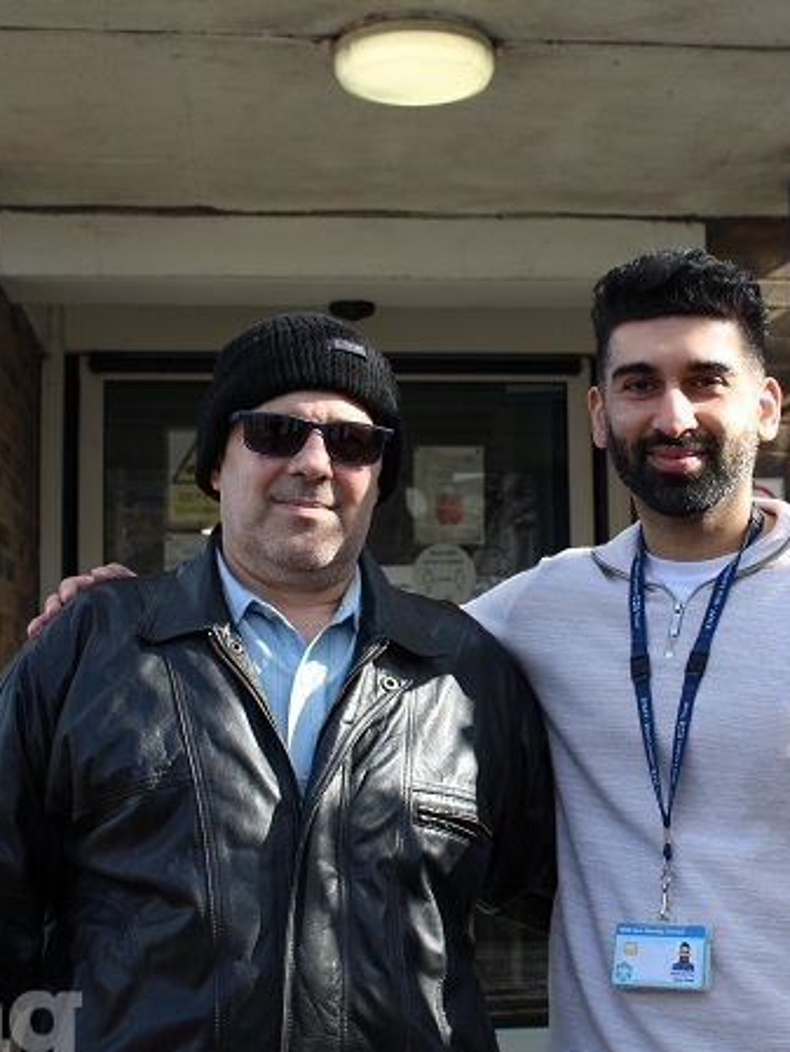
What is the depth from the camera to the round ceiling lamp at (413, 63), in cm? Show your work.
Edges: (331, 63), (495, 63)
Actual span across the line of sight ≈ 38.8 cm
Span in pixels = 495 - 331 = 164 px
Focal length ≈ 1630 px
Distance from the camera = focal length · actual span / span in pixels = 1630 · 38.8 / 164 = 385.6 cm
